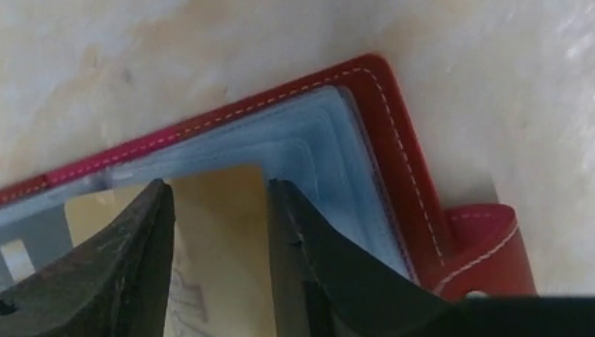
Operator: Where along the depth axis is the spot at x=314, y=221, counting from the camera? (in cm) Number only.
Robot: 11.4
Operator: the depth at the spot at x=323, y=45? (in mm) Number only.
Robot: 147
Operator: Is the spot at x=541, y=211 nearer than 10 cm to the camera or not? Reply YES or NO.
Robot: NO
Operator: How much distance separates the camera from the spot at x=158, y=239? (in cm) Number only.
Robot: 11.9
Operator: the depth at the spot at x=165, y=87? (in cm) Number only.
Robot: 15.8
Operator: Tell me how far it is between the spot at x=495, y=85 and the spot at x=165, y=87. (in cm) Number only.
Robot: 8.2
